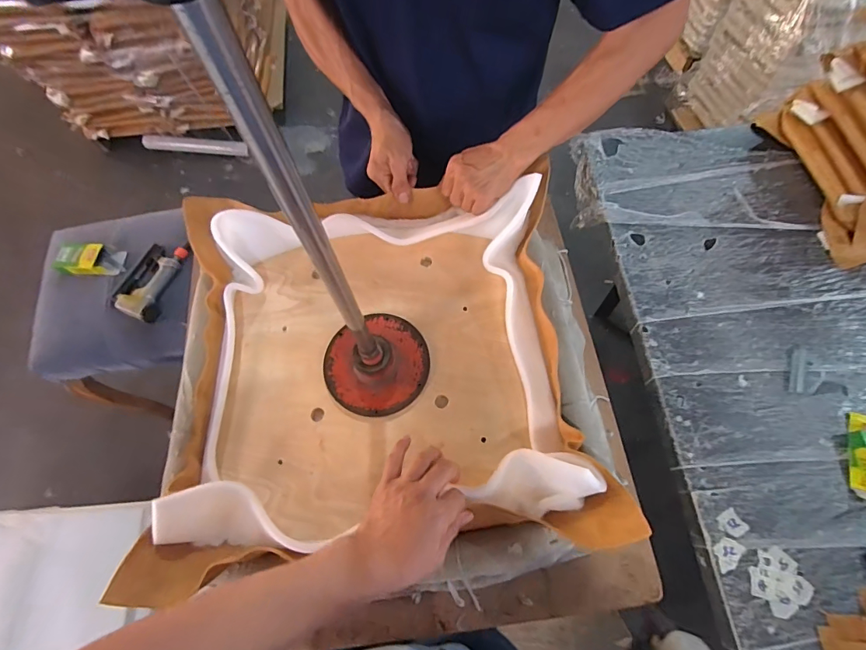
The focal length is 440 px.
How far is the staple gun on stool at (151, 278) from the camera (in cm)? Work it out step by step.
Edge pixels: (187, 242), (147, 323)
Physical span across the view ≈ 23.1 cm
Span in the image = √((187 − 147)² + (323 − 242)²) = 90 px
Depth = focal length × physical span ÷ span in the image = 440 × 23.1 ÷ 90 = 112.9 cm
